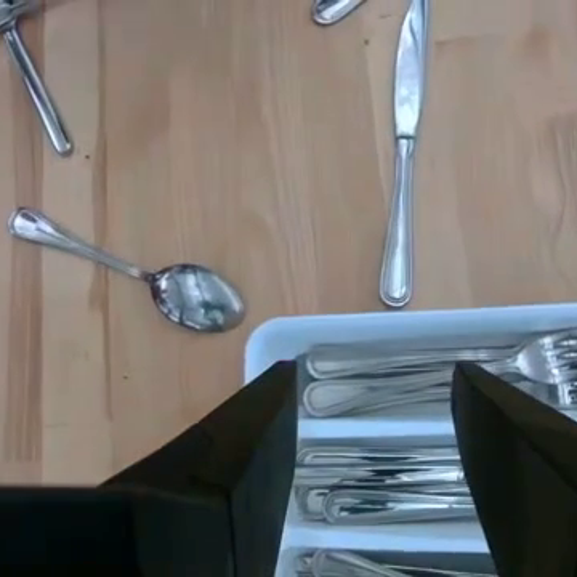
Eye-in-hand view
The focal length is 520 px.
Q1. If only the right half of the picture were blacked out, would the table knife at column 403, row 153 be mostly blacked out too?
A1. yes

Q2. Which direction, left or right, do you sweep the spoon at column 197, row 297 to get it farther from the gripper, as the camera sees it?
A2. left

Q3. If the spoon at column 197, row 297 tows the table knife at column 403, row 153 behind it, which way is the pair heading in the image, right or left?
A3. left

